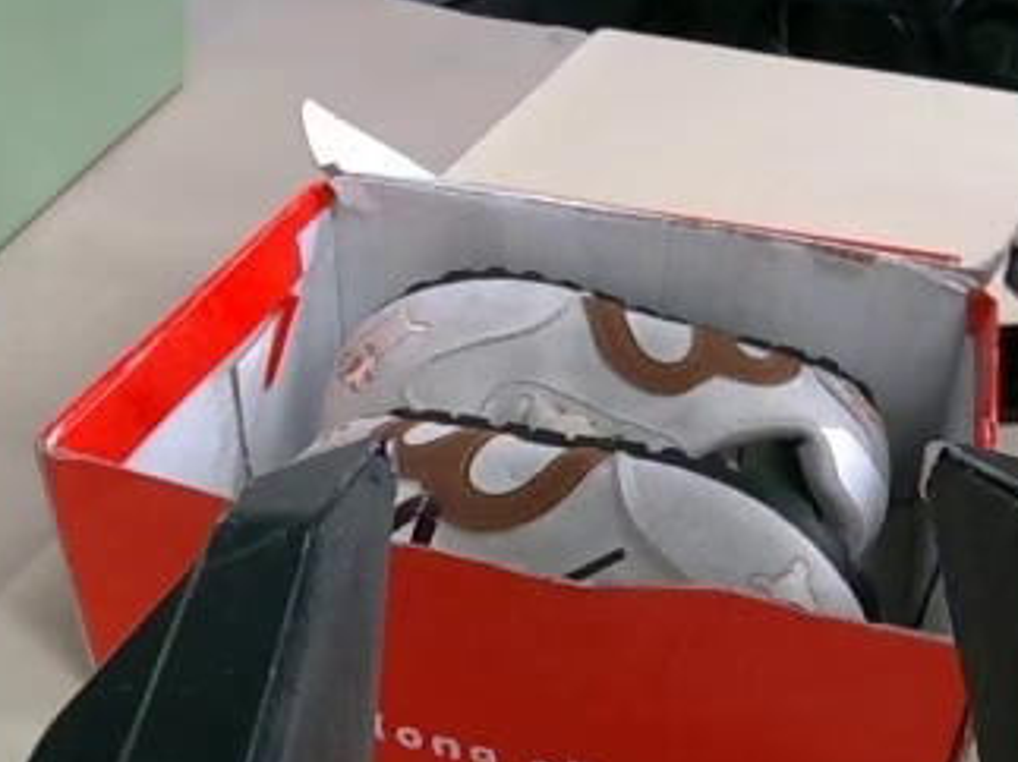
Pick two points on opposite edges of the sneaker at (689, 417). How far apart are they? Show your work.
True span ≈ 14.3 cm
Endpoints: (357, 331), (891, 469)
Span in pixels = sqrt((891 - 357)^2 + (469 - 331)^2) = 552 px
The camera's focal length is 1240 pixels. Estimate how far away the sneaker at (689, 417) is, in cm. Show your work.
Depth = focal length * true span / span in pixels = 1240 * 14.3 / 552 = 32.1 cm
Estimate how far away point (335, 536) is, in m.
0.08
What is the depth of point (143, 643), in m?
0.07
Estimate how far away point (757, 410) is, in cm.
29.7
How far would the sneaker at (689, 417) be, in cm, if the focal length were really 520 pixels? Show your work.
Depth = focal length * true span / span in pixels = 520 * 14.3 / 552 = 13.5 cm
